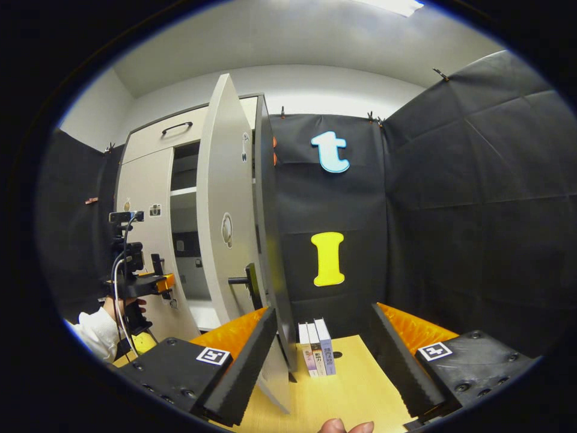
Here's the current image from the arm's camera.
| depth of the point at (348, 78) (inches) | 41.2 |
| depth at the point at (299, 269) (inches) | 34.1 |
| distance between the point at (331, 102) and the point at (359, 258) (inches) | 42.3 |
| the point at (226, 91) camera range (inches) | 8.9 |
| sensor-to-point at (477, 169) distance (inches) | 14.8 |
